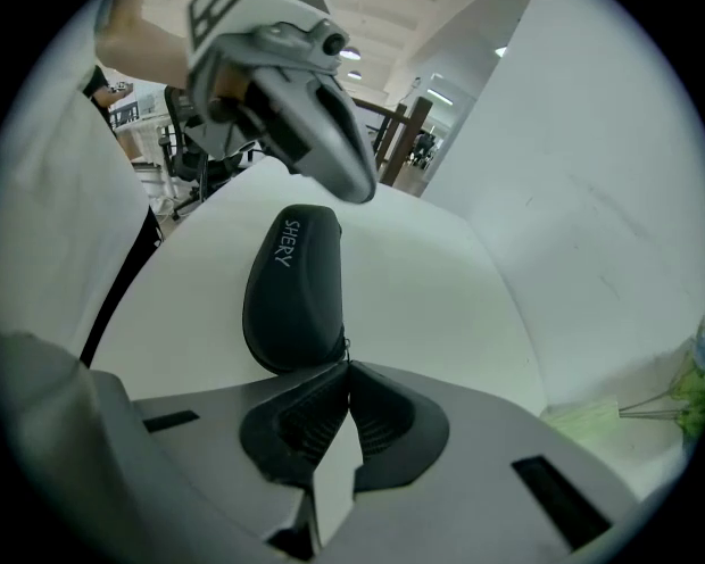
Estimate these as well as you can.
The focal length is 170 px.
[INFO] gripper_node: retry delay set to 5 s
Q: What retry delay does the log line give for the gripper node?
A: 5 s
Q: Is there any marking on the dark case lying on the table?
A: Yes, it has the word "SHERY" printed on it in light letters.
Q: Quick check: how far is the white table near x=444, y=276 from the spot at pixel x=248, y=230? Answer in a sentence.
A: Measured point to point, the white table near x=444, y=276 and the spot at pixel x=248, y=230 are 11.4 inches apart.
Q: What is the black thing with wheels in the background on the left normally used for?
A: Sitting at a desk
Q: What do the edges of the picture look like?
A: The picture has a curved, wide-angle look with its corners fading to black.
